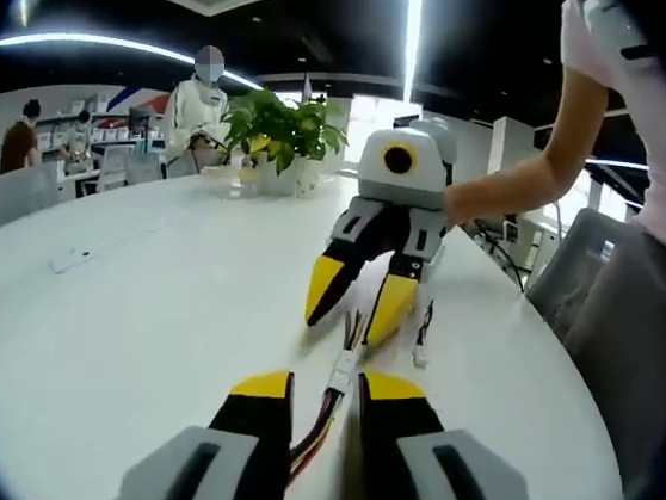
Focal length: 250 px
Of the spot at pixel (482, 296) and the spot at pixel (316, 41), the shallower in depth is the spot at pixel (482, 296).
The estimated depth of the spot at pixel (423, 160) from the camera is 18.2 cm.
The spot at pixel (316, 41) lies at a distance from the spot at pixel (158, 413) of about 443.6 cm.
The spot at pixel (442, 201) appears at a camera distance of 20.0 cm.
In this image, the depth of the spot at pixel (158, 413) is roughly 8.8 cm.
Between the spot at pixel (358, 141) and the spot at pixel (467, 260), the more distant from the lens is the spot at pixel (358, 141).
